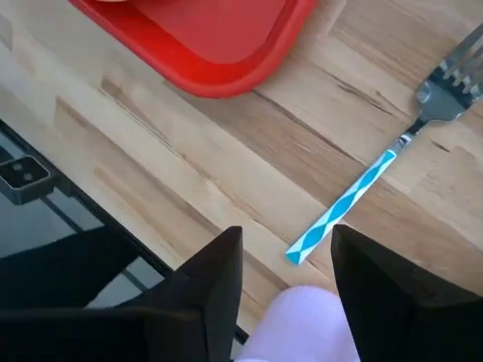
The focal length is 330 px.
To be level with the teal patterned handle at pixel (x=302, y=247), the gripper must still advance 13 cm.
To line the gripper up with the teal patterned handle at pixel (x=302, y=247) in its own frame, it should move 3 cm to the right and 8 cm down.
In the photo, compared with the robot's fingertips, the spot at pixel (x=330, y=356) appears lower.
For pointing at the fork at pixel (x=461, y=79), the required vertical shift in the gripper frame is up.
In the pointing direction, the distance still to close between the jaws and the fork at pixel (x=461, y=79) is 9 cm.
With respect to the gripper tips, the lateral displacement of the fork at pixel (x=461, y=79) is 10 cm to the right.
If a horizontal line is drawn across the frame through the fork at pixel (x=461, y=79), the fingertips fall below it.
